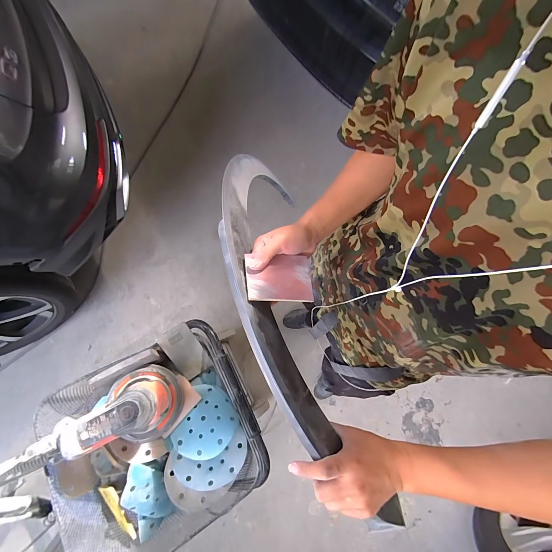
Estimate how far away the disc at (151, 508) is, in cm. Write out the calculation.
Opposite edges: (130, 466), (160, 525)
Actual size ≈ 12.6 cm
Apparent size = √((160 - 130)² + (525 - 466)²) = 66 px
Focal length ≈ 270 px
Depth = focal length × actual size / apparent size = 270 × 12.6 / 66 = 51.5 cm
